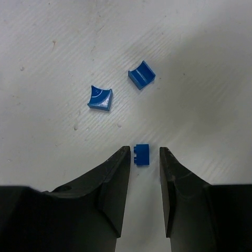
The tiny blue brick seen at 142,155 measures 1.1 cm across.
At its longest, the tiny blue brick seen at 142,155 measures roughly 1.7 cm.
